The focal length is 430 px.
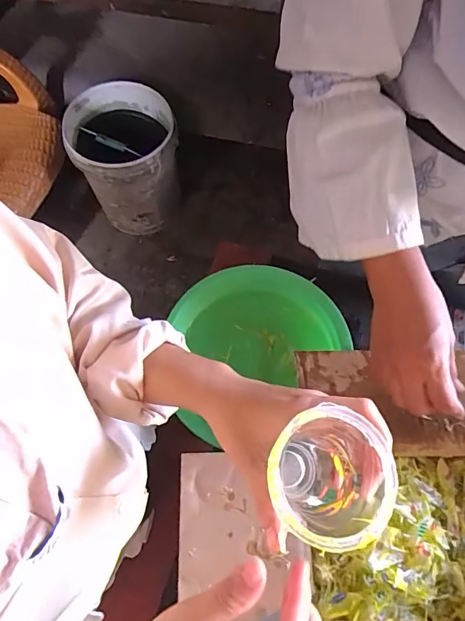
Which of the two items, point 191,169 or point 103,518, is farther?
point 191,169

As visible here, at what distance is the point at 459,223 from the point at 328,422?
1.035ft

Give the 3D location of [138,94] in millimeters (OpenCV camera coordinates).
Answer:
(-264, -604, 1195)

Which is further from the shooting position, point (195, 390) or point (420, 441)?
point (420, 441)

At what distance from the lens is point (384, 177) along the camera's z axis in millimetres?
384

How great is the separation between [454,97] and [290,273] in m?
0.263

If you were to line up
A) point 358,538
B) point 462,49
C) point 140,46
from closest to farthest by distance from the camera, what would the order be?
point 358,538
point 462,49
point 140,46

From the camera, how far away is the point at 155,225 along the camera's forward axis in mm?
1360

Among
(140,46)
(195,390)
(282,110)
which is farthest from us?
(140,46)

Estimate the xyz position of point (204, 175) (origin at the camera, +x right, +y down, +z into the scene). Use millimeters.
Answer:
(-97, -470, 1491)

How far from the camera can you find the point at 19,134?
1200mm

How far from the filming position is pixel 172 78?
1280 millimetres

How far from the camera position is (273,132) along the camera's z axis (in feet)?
3.855

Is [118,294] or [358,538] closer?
[358,538]

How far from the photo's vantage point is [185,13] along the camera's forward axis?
0.985 meters

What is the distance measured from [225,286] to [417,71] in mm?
322

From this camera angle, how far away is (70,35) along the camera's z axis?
1381mm

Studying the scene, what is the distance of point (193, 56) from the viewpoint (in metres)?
1.225

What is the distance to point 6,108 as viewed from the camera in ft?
4.016

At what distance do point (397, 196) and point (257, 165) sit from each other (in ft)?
3.482

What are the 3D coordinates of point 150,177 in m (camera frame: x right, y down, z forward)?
(-0.222, -0.363, 1.163)

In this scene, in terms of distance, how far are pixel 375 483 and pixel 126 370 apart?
188mm

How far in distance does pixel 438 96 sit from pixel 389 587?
0.490 m
